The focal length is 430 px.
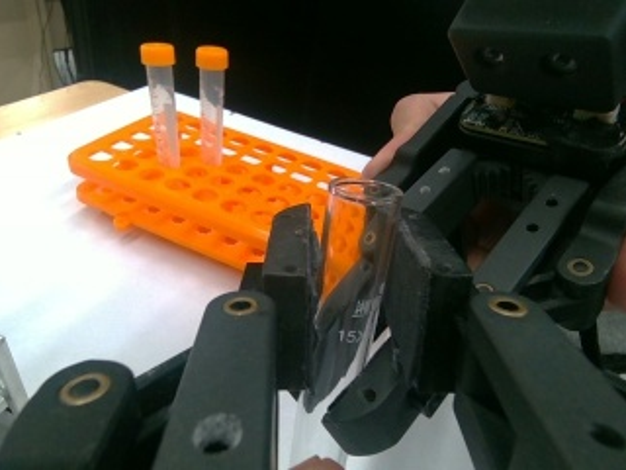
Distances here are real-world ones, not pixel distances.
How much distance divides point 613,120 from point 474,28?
0.158 feet

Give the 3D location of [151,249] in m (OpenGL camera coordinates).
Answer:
(-0.119, -0.011, -0.310)

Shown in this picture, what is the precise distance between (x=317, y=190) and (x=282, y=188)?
27 millimetres

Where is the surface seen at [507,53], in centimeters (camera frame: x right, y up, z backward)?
(5.4, 5.0, -11.9)

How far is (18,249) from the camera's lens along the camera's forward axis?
0.938 feet

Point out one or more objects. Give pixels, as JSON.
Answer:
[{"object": "clear glass test tube", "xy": [358, 265]}]

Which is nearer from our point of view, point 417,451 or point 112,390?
point 112,390

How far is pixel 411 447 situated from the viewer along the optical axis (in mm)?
226

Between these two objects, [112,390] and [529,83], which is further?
[529,83]

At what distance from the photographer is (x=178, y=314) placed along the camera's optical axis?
0.879 ft

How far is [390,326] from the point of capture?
92mm

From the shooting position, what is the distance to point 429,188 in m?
0.136

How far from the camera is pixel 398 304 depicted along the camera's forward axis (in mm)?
88

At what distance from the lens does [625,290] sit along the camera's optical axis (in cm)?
10.1

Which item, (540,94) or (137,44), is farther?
(137,44)

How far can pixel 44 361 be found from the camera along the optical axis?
0.225m

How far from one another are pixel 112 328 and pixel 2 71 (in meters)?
1.885

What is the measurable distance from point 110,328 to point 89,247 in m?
0.078
